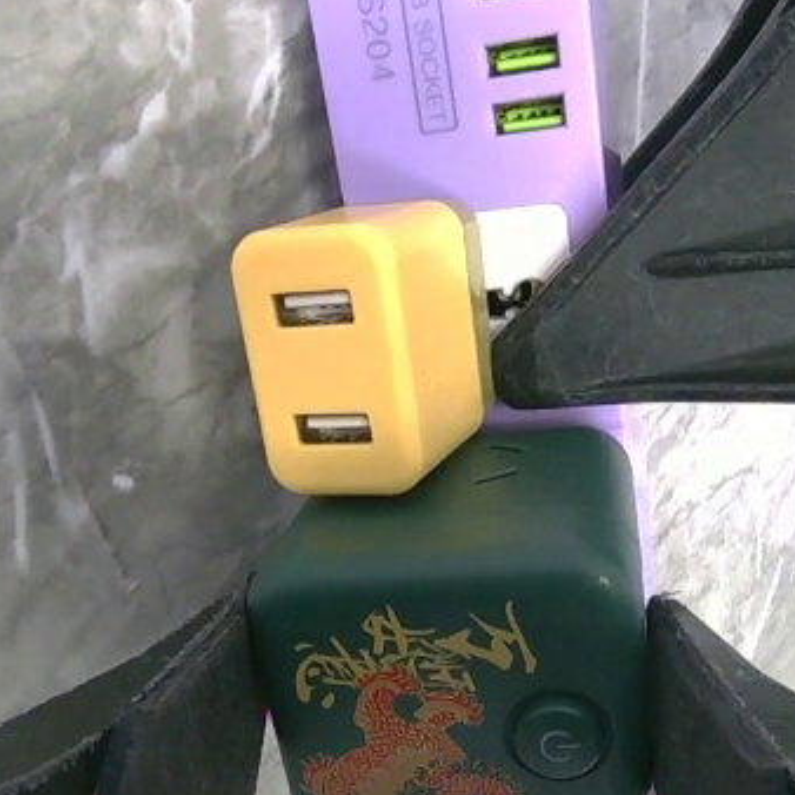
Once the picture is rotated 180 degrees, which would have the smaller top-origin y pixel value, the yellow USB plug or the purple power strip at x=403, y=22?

the yellow USB plug

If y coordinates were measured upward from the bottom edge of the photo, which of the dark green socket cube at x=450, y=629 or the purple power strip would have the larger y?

the purple power strip

